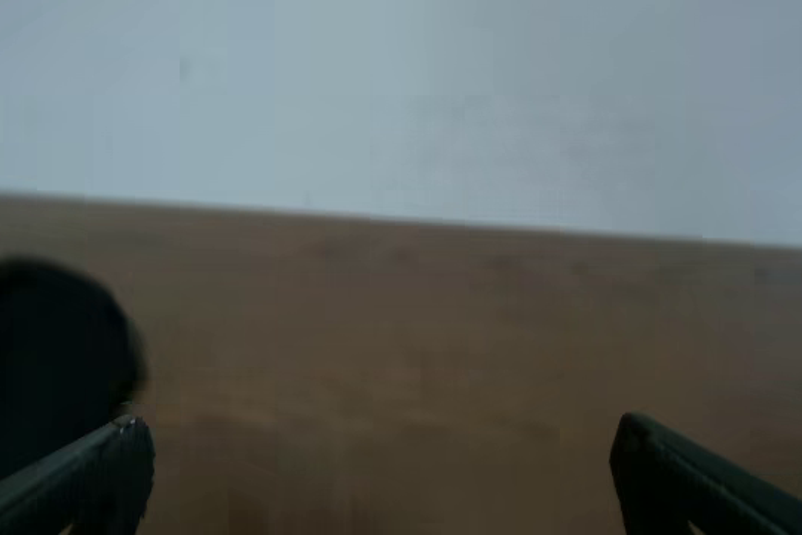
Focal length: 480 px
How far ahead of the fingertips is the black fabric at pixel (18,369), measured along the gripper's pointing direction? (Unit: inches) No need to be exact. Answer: 6 inches in the pointing direction.
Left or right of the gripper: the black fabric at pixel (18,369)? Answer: left
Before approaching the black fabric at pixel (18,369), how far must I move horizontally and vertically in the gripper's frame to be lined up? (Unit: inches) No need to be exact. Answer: Go 8 inches left and 4 inches down.
